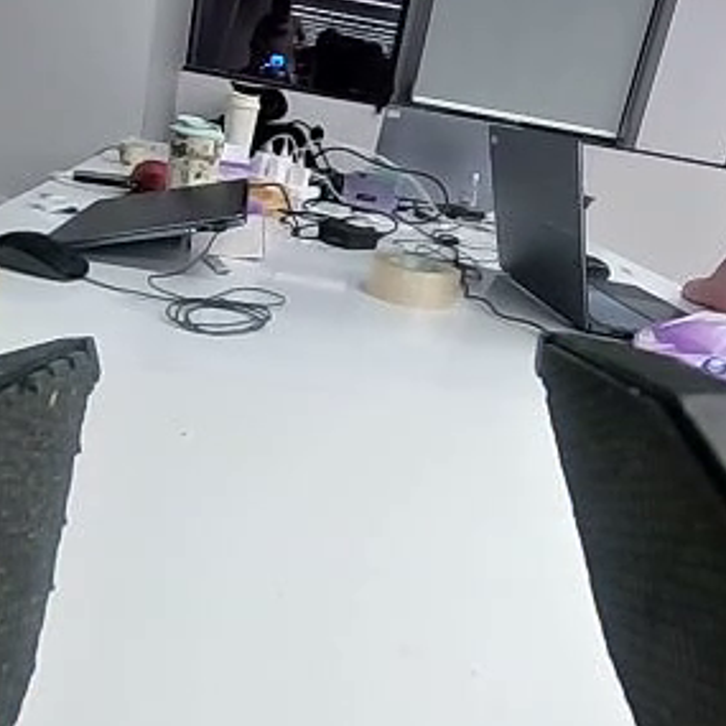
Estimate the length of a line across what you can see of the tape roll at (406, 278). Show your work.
Physical span ≈ 11.1 cm
Edge pixels: (370, 272), (460, 290)
Apparent span = √((460 - 370)² + (290 - 272)²) = 92 px
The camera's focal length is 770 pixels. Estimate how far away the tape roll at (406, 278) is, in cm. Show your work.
Depth = focal length · physical span / apparent span = 770 · 11.1 / 92 = 92.9 cm
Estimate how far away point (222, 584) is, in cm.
35.9
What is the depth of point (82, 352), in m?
0.096
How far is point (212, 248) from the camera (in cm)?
97.5
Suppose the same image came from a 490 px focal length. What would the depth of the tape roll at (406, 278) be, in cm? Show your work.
Depth = focal length · physical span / apparent span = 490 · 11.1 / 92 = 59.1 cm
